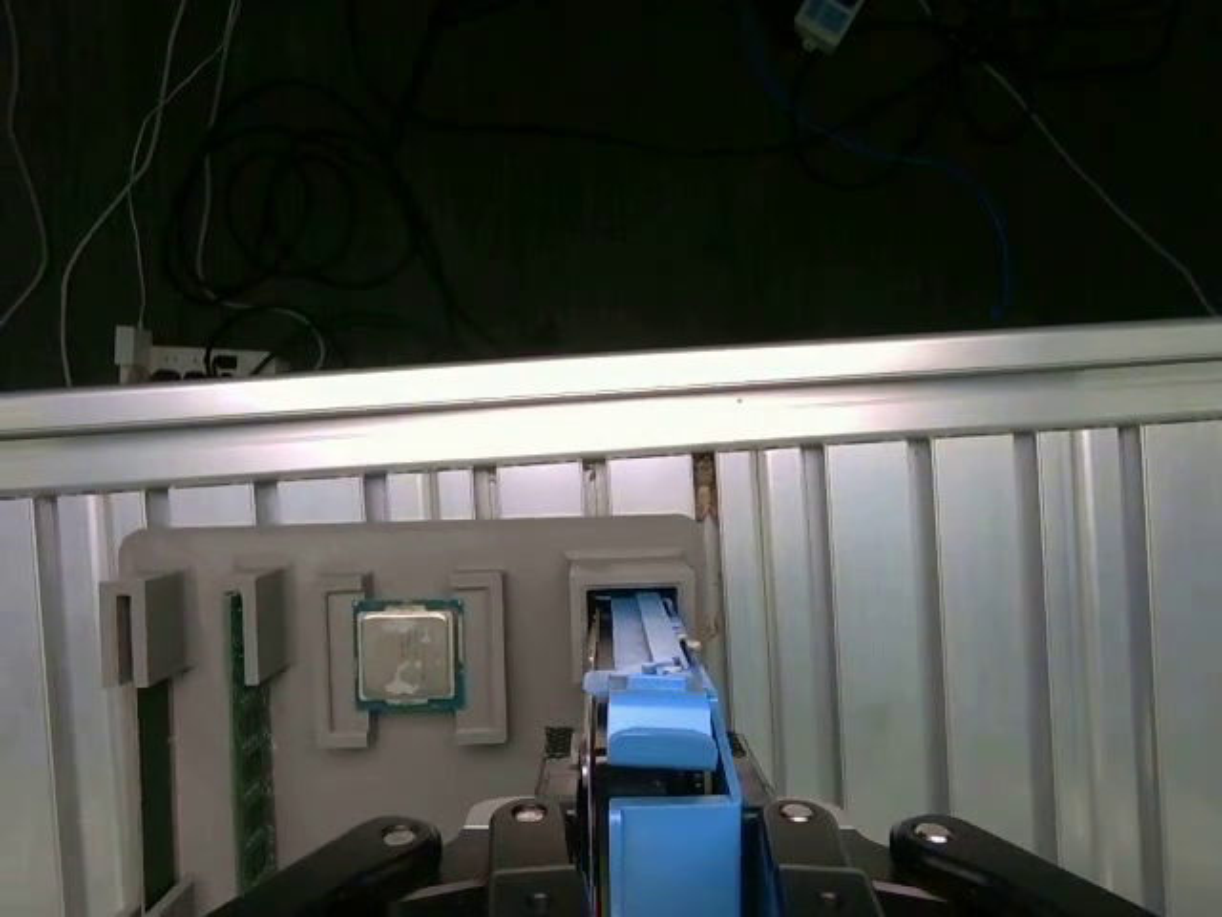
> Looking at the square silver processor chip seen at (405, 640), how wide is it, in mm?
33 mm
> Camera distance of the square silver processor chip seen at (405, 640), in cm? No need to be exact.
25 cm
